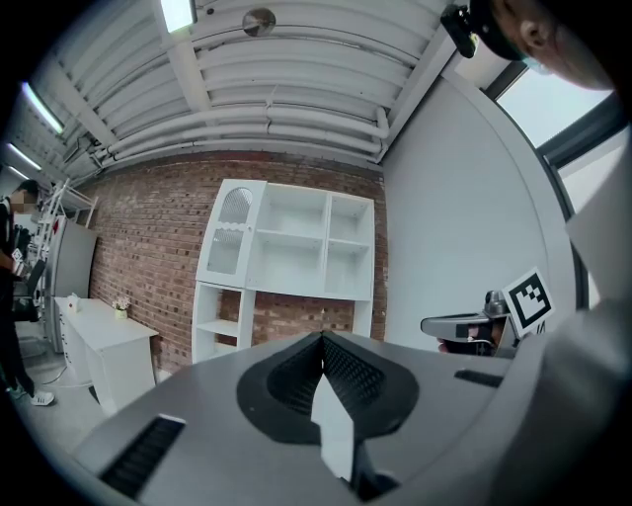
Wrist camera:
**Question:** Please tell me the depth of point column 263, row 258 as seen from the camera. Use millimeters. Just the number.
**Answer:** 996

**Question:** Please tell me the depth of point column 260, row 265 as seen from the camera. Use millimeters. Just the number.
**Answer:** 958

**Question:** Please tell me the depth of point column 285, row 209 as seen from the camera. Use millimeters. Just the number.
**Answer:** 1099

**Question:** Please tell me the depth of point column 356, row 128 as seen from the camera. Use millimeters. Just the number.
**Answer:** 942

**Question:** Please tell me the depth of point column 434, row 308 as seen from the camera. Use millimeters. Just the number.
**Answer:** 663

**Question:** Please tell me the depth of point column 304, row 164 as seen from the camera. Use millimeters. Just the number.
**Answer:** 1306

